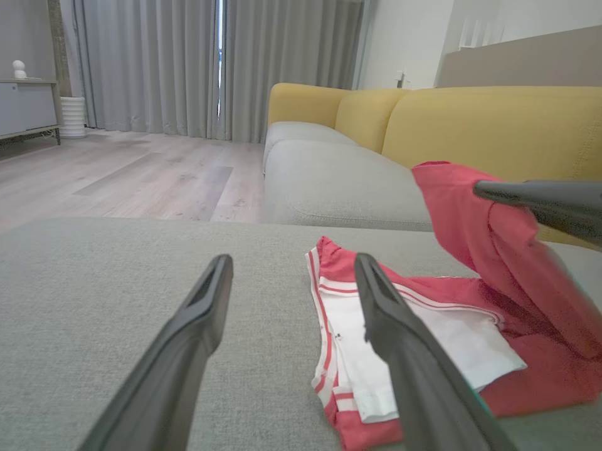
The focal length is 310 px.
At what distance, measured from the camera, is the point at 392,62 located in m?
2.418

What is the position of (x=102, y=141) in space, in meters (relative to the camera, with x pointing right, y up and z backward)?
(-1.823, 0.778, -2.751)

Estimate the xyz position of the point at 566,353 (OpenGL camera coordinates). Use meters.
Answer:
(0.213, -0.103, -0.238)

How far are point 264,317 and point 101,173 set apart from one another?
2.041 metres

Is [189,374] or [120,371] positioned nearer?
[189,374]

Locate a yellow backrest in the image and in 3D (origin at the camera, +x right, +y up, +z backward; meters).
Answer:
(517,126), at (0.562, 0.258, -0.805)

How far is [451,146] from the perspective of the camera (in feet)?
3.532

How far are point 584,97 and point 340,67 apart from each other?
3136 millimetres

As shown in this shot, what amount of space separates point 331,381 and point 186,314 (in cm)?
15.7

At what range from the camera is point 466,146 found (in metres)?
0.996

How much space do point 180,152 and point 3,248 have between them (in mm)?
2537

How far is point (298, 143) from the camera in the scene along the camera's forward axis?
1.417 meters

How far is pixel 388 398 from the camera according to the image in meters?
0.192

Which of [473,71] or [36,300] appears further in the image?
[473,71]

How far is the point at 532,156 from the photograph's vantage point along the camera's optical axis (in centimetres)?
74.7

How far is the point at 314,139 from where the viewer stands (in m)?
1.636

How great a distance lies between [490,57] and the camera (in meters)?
1.366

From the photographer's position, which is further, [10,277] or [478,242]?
[10,277]
